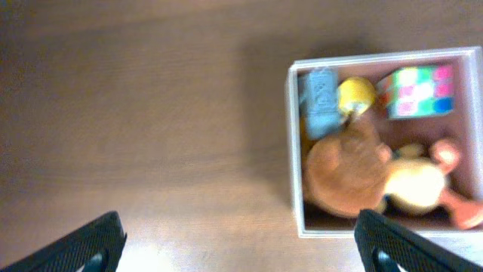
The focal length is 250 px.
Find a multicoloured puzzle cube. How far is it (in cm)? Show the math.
Position in the image: (415, 90)
Opposite edges: (413, 66), (417, 116)
Size in the image = √((417 − 413)² + (116 − 66)²) = 50 px
Actual size ≈ 6.0 cm
Depth = focal length × actual size / size in the image = 250 × 6.0 / 50 = 30.0 cm
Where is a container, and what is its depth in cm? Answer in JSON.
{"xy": [460, 125], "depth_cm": 27.6}
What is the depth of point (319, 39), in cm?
36.6
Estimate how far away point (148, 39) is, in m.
0.400
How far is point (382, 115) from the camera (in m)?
0.350
